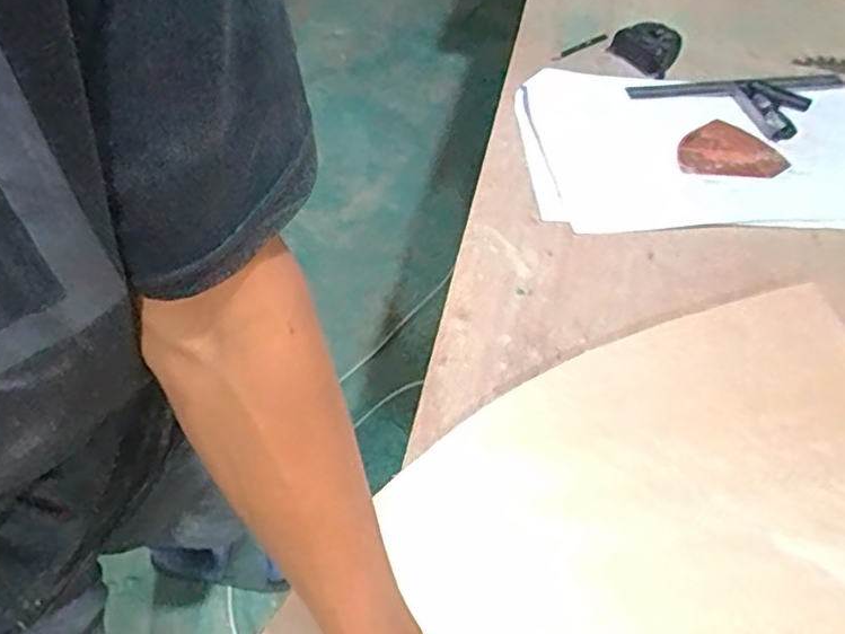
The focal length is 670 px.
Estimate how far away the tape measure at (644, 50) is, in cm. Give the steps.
Opposite edges: (618, 30), (672, 65)
Physical span ~ 8.3 cm
Span in the image = sqrt((672 - 618)**2 + (65 - 30)**2) = 64 px
Distance = focal length * physical span / span in the image = 670 * 8.3 / 64 = 86.9 cm
